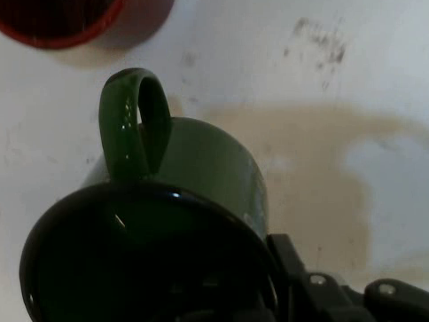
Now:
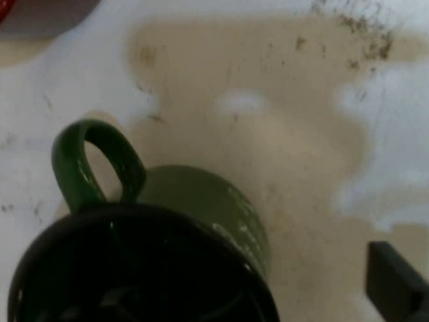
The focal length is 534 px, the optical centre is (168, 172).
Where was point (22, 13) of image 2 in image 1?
[120, 23]
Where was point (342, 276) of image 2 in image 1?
[314, 210]
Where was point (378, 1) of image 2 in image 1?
[335, 26]
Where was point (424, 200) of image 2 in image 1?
[367, 157]
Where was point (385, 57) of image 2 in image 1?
[340, 61]
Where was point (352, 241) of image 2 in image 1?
[320, 185]
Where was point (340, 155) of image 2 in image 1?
[312, 126]
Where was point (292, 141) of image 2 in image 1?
[281, 116]
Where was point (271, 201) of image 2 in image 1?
[267, 157]
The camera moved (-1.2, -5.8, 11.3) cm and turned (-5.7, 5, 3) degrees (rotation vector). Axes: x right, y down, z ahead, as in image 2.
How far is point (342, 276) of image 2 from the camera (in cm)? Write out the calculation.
Same point in image 1: (314, 210)
Lens distortion: small
Corrected for the turn = (314, 210) rotated by (5.7, -5, -3) degrees = (265, 150)
Shift in y = 150 - 276 = -126 px
Pixels from centre = 150 - 172 = -22 px
Depth = (focal length * move down - pixels from centre * move ahead) / shift = (534 * (-5.8) - (-22) * 11.3) / (-126) = (-3097.2 - (-248.6)) / (-126) = -2848.6 / (-126) = 22.6 cm
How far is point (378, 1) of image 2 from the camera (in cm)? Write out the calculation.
Same point in image 1: (335, 26)
Lens distortion: small
Corrected for the turn = (335, 26) rotated by (5.7, -5, -3) degrees = (280, -36)
Shift in x = 280 - 378 = -98 px
Pixels from centre = 280 - 168 = 112 px
Depth = (focal length * move right - pixels from centre * move ahead) / shift = (534 * (-1.2) - 112 * 11.3) / (-98) = (-640.8 - 1265.6) / (-98) = -1906.4 / (-98) = 19.5 cm
